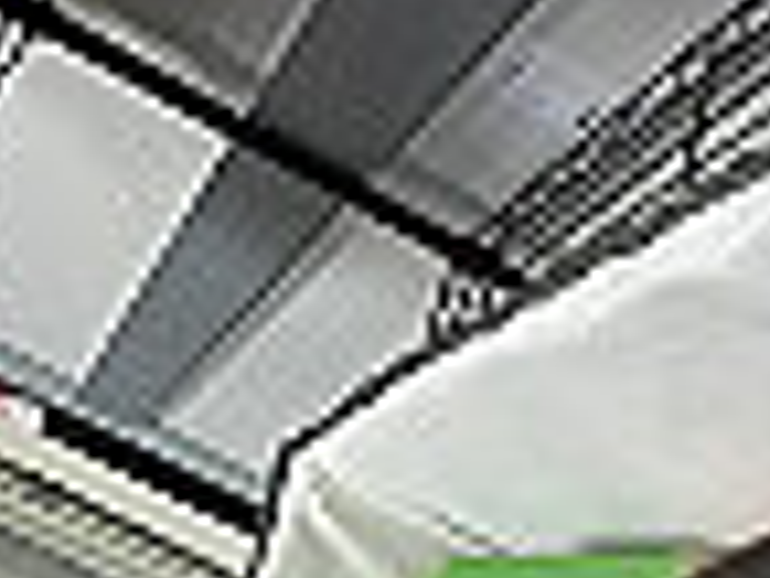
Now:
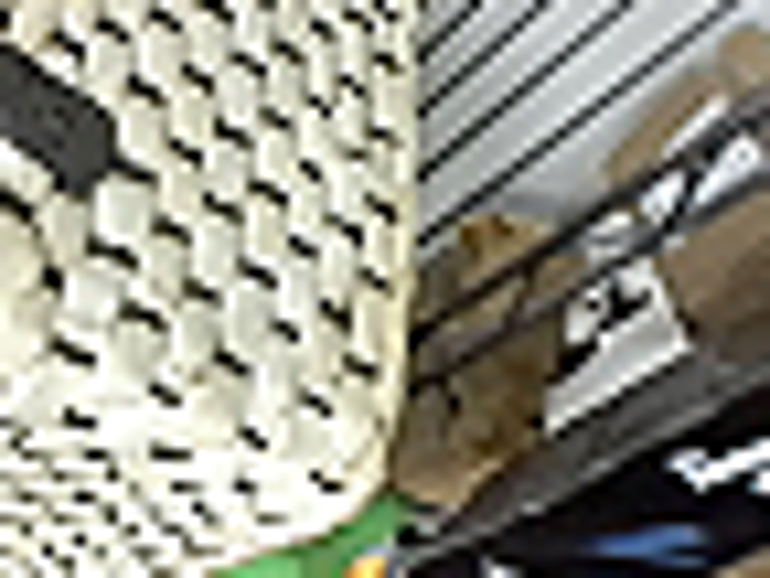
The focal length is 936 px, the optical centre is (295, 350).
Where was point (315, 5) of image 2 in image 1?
out of view
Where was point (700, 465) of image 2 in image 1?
out of view
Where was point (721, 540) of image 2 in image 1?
out of view
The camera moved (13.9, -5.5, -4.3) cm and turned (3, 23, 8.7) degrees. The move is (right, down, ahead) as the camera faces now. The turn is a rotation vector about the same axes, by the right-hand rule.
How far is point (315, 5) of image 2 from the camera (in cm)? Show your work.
Same point in image 1: out of view, so can't triangulate
Depth by eye ≈ 34.7 cm
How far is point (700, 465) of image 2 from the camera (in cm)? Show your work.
Same point in image 1: out of view, so can't triangulate
Depth by eye ≈ 46.3 cm
